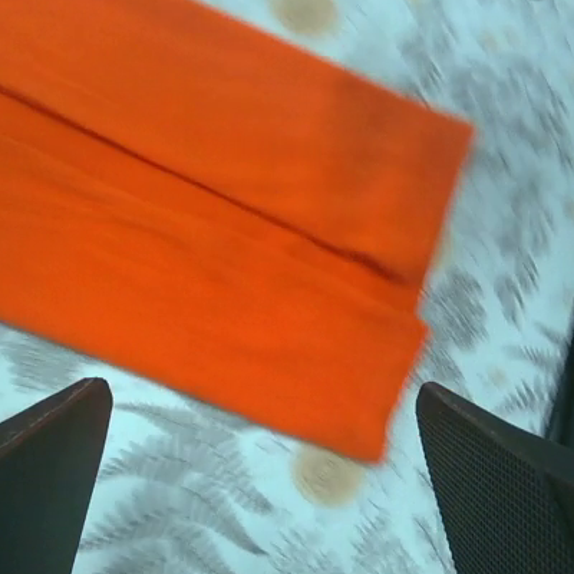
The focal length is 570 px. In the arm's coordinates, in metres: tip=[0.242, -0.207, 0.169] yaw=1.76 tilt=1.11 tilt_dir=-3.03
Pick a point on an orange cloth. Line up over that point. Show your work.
Orange cloth: pixel (82, 158)
Spot straight below the gripper: (216, 423)
Error right in the picture ≈ -0.079 m
Error up in the picture ≈ 0.145 m
Picture right, in the arm's axes = (cos(yaw), sin(yaw)) = (cos(1.76), sin(1.76)) = (-0.188, 0.982)
Picture up, in the arm's axes = (-sin(yaw), cos(yaw)) = (-0.982, -0.188)
Move = error right × picture right + error up × picture up = -0.079 × (-0.188, 0.982) + 0.145 × (-0.982, -0.188) = (-0.128, -0.105) m
Target = tip + move = (0.242, -0.207) + (-0.128, -0.105) = (0.114, -0.312) m
Length of the move = √((-0.128)² + (-0.105)²) = 0.166 m
Lined up to begin with (within 0.02 m)? 0.166 ≥ 0.02, so no
